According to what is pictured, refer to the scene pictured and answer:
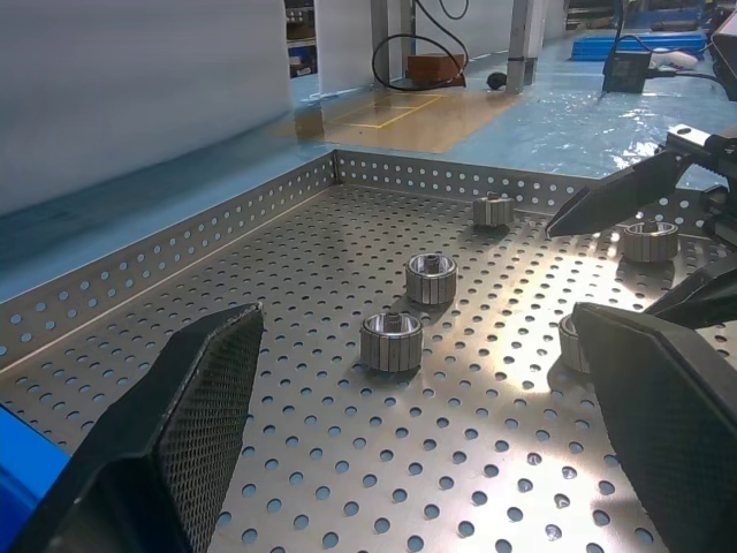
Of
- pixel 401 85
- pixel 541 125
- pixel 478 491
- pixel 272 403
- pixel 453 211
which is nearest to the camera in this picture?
pixel 478 491

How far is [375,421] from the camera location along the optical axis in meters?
0.23

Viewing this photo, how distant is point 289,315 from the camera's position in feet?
1.05

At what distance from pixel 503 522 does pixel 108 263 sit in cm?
31.5

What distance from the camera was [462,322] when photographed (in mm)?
299

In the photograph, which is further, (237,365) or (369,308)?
(369,308)

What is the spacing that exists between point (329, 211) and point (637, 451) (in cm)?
41.3

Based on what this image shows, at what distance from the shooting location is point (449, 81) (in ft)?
3.48

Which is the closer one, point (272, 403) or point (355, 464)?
point (355, 464)

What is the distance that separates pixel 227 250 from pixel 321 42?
0.72m

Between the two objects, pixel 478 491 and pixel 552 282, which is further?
pixel 552 282

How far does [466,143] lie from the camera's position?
0.64m

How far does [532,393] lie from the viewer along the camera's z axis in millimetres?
239

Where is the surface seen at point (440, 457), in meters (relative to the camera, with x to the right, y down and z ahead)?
(0.033, 0.082, 0.209)

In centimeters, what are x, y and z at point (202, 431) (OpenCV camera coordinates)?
(-2.6, 2.3, 7.0)

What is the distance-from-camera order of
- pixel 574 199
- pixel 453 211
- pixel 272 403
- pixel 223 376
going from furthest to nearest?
pixel 453 211
pixel 574 199
pixel 272 403
pixel 223 376

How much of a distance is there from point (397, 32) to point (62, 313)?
102.7 cm

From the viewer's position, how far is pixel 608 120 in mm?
716

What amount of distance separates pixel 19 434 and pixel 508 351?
0.771ft

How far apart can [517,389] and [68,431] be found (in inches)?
9.55

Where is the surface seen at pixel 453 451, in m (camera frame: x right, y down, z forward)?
(0.039, 0.080, 0.211)

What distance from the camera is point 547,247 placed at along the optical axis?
377mm

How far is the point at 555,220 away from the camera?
29.7cm
